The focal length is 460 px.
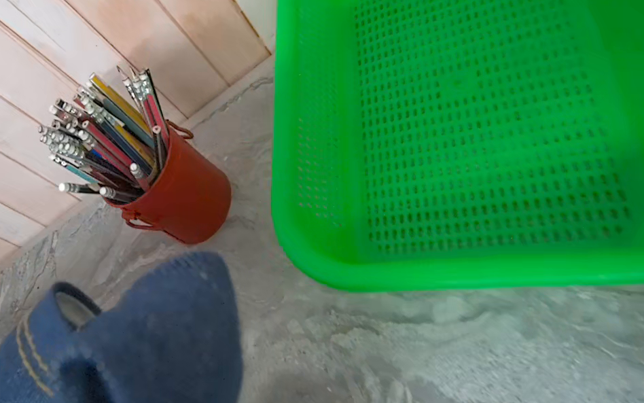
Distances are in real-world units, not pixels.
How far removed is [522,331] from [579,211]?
0.290 feet

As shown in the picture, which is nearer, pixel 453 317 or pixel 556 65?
pixel 453 317

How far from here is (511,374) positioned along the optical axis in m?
0.37

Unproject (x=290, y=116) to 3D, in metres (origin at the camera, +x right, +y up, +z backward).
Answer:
(-0.029, 0.067, -0.387)

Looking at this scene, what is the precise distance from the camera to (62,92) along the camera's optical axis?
488 millimetres

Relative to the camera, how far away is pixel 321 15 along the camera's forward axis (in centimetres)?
47.6

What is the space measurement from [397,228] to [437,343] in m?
0.09

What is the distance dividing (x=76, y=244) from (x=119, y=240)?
8.5cm

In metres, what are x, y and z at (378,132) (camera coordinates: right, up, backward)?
(0.047, 0.061, -0.458)

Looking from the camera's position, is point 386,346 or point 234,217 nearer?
point 386,346

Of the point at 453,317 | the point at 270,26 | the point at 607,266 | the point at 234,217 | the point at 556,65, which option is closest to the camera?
the point at 607,266

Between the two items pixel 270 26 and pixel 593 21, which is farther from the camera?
pixel 270 26

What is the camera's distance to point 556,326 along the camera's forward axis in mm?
369

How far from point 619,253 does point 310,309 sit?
225mm

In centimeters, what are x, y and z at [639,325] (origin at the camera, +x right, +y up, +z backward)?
(18.7, -7.0, -35.6)

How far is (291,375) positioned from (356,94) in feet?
0.84

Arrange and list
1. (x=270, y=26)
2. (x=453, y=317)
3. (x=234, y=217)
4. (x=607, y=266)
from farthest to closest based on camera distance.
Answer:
(x=270, y=26), (x=234, y=217), (x=453, y=317), (x=607, y=266)

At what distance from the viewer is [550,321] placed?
37.1cm

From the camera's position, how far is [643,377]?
1.139 feet

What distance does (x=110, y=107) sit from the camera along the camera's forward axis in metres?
0.40

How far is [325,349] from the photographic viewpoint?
1.357ft

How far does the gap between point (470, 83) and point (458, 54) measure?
0.03 m

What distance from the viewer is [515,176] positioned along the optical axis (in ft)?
1.33
